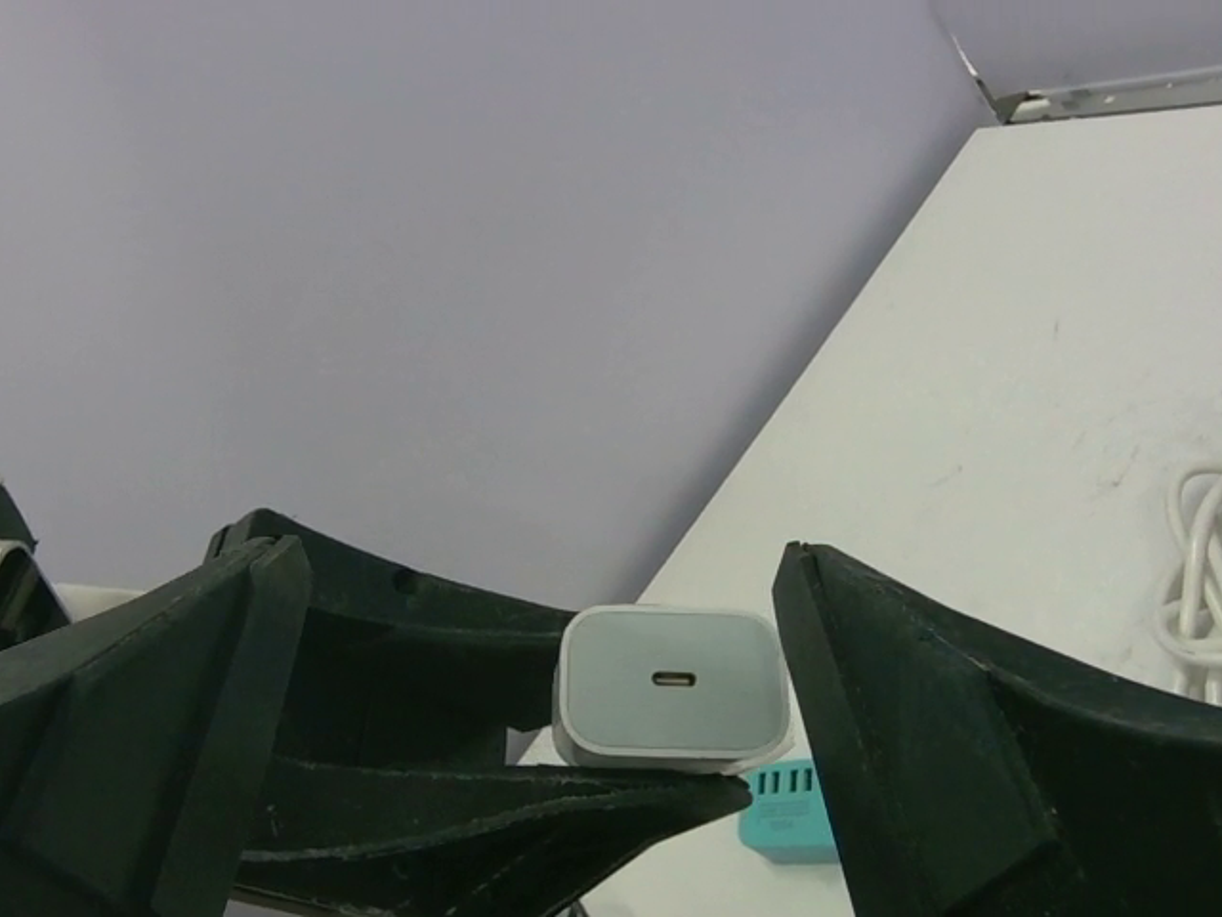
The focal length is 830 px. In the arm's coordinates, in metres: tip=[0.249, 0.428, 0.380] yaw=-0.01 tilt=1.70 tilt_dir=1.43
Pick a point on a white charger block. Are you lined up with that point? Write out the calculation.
White charger block: at (671, 673)
Where the gripper would land if lowered straight down: below the picture
Offset right in the picture ≈ 0.003 m
Offset up in the picture ≈ -0.010 m (measured parallel to the ground, though from here the point appears above the landing spot)
Picture right, in the arm's axes = (cos(yaw), sin(yaw)) = (cos(-0.01), sin(-0.01)) = (1.000, -0.010)
Picture up, in the arm's axes = (-sin(yaw), cos(yaw)) = (0.010, 1.000)
Move = offset right * picture right + offset up * picture up = 0.003 * (1.000, -0.010) + (-0.010) * (0.010, 1.000) = (0.003, -0.010) m
Goal = tip + move = (0.249, 0.428) + (0.003, -0.010) = (0.252, 0.418) m
Length of the move = sqrt(0.003^2 + (-0.010)^2) = 0.010 m
Lined up (within 0.02 m)? 0.010 < 0.02, so yes
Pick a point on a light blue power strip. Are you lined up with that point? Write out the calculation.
Light blue power strip: at (783, 820)
Where the gripper would land if lowered straight down: below the picture
Offset right in the picture ≈ -0.149 m
Offset up in the picture ≈ 0.129 m
Picture right, in the arm's axes = (cos(yaw), sin(yaw)) = (cos(-0.01), sin(-0.01)) = (1.000, -0.010)
Picture up, in the arm's axes = (-sin(yaw), cos(yaw)) = (0.010, 1.000)
Move = offset right * picture right + offset up * picture up = -0.149 * (1.000, -0.010) + 0.129 * (0.010, 1.000) = (-0.148, 0.130) m
Goal = tip + move = (0.249, 0.428) + (-0.148, 0.130) = (0.101, 0.558) m
Length of the move = sqrt((-0.148)^2 + 0.130^2) = 0.197 m
Lined up (within 0.02 m)? 0.197 >= 0.02, so no
